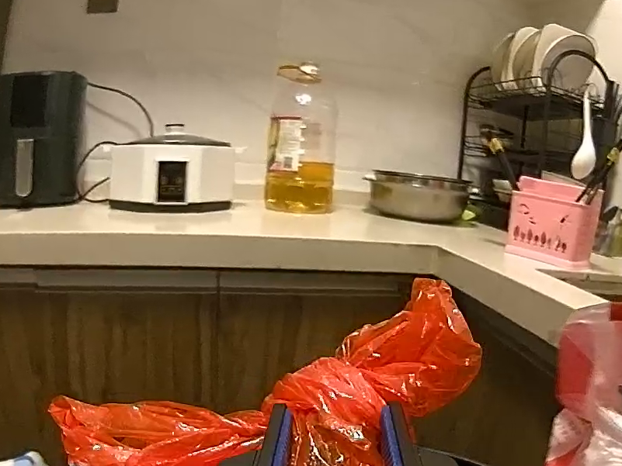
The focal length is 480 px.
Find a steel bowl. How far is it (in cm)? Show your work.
Pixel: (422, 194)
Edges: (370, 192), (466, 203)
Apparent size = sqrt((466 - 370)^2 + (203 - 192)^2) = 97 px
Actual size: about 23.7 cm
Distance = focal length * actual size / apparent size = 480 * 23.7 / 97 = 117.3 cm
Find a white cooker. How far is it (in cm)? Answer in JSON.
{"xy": [173, 176], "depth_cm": 84.6}
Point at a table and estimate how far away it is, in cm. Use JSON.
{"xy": [158, 230], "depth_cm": 65.6}
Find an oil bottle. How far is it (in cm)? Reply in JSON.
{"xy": [301, 141], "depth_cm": 98.8}
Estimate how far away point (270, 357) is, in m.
0.76
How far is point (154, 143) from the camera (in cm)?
83.9
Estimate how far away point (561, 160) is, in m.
0.99
